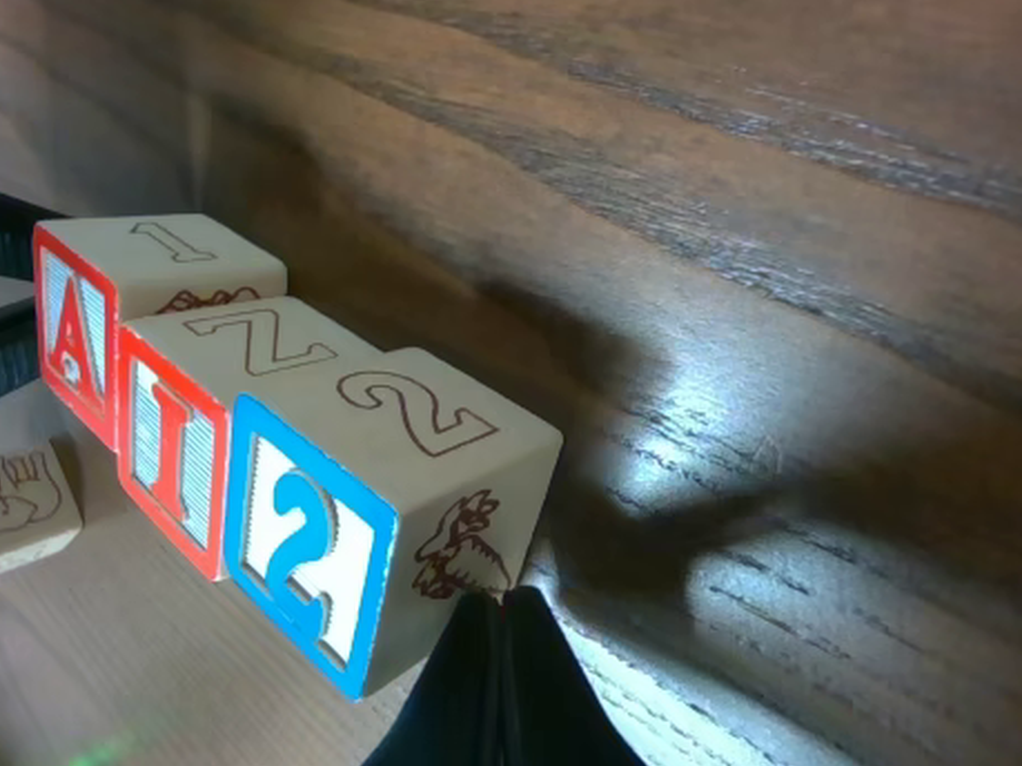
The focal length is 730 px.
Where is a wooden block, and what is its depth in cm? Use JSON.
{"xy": [208, 357], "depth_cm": 9.7}
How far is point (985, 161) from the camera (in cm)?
6.1
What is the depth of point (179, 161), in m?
0.14
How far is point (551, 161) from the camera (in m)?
0.09
